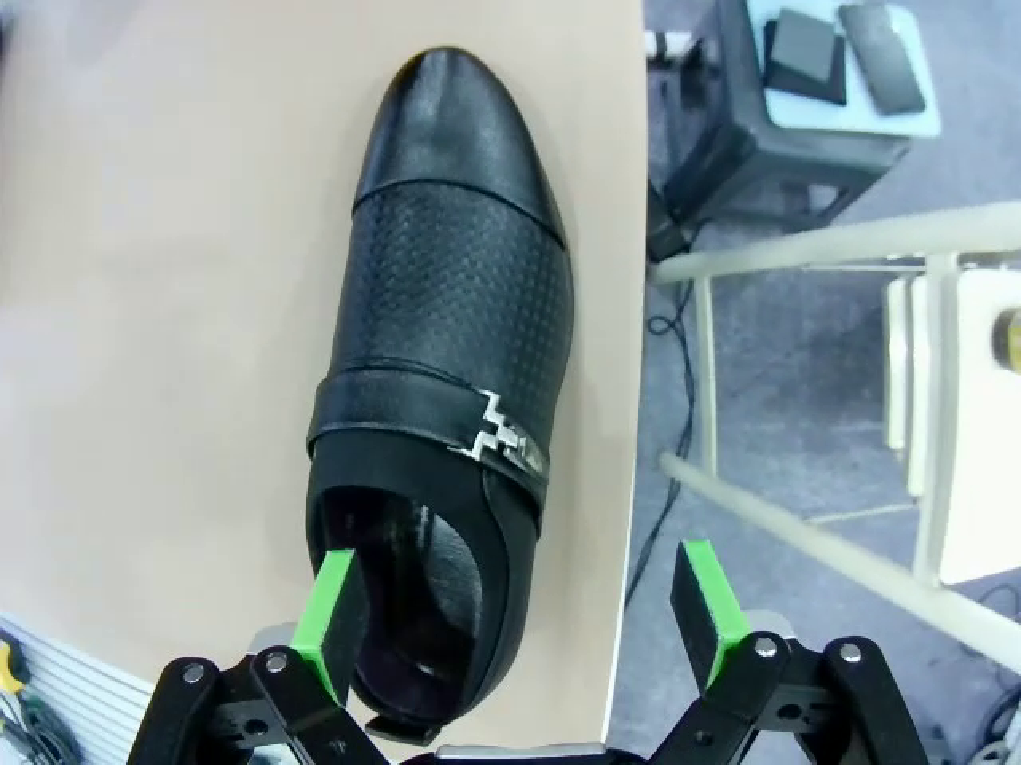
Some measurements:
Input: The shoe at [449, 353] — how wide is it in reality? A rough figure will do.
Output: 8 cm
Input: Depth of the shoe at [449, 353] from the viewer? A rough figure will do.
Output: 19 cm
